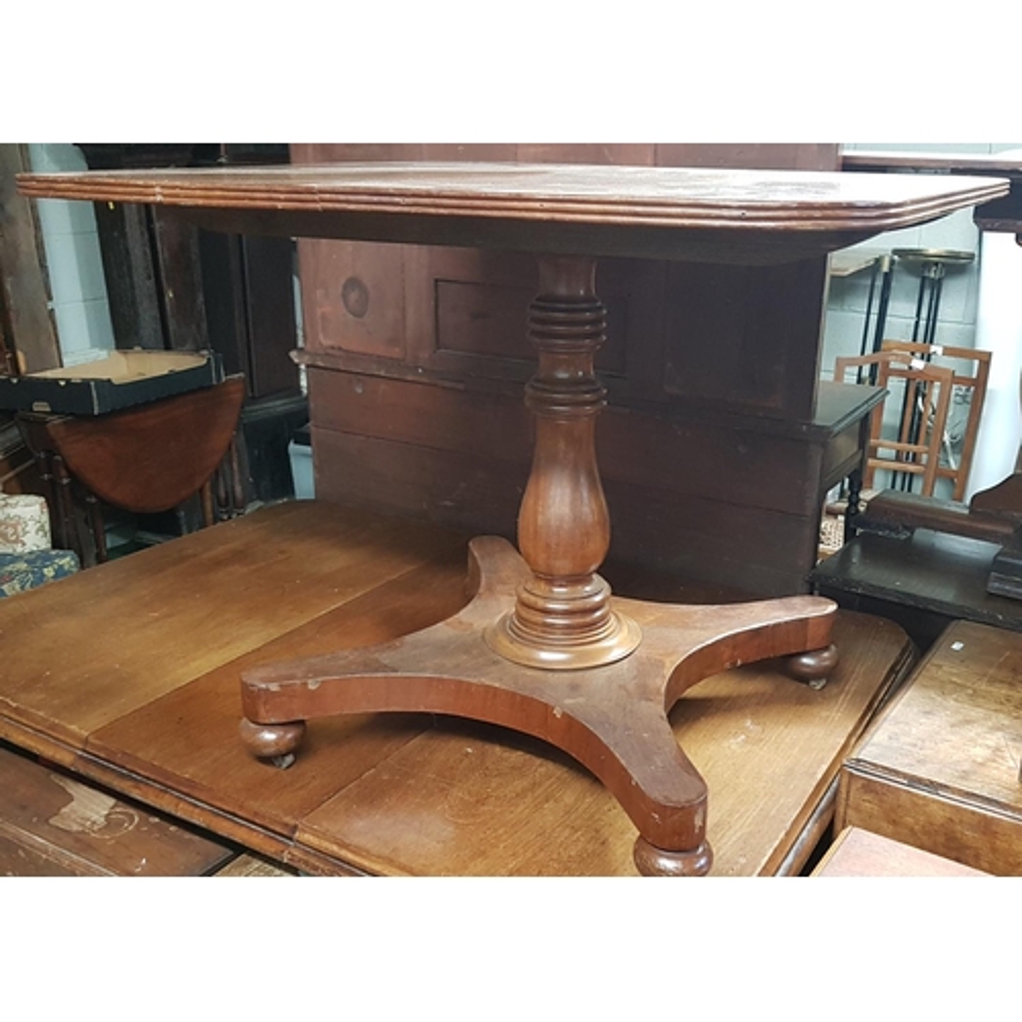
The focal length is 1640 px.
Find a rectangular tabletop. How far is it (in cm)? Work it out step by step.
Location: (542, 205)
Opposite edges: (19, 189), (992, 197)
Size in pixels = sqrt((992 - 19)^2 + (197 - 189)^2) = 973 px
True size ≈ 96.9 cm
Distance = focal length * true size / size in pixels = 1640 * 96.9 / 973 = 163.3 cm
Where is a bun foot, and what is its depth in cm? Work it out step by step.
Location: (671, 861)
Opposite edges: (632, 855), (712, 863)
Size in pixels = sqrt((712 - 632)^2 + (863 - 855)^2) = 80 px
True size ≈ 8.4 cm
Distance = focal length * true size / size in pixels = 1640 * 8.4 / 80 = 172.2 cm
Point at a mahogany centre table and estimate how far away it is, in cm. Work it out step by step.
Location: (550, 589)
Opposite edges: (518, 164), (640, 867)
Size in pixels = sqrt((640 - 518)^2 + (867 - 164)^2) = 714 px
True size ≈ 82.8 cm
Distance = focal length * true size / size in pixels = 1640 * 82.8 / 714 = 190.2 cm
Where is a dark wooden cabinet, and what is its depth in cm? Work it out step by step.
Location: (671, 393)
Opposite edges: (307, 332), (859, 438)
Size in pixels = sqrt((859 - 307)^2 + (438 - 332)^2) = 562 px
True size ≈ 85.8 cm
Distance = focal length * true size / size in pixels = 1640 * 85.8 / 562 = 250.4 cm
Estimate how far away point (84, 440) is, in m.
3.441
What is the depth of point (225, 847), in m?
1.902
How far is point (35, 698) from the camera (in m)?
2.105
